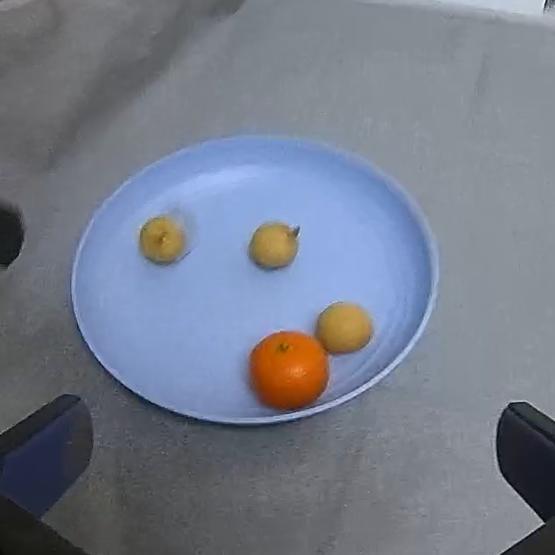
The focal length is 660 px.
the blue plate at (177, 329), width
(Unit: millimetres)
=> 199 millimetres
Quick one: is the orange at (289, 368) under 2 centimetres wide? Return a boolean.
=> False
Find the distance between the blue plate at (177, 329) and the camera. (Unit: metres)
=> 0.349 metres
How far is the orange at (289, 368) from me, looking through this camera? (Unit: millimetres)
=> 303 millimetres
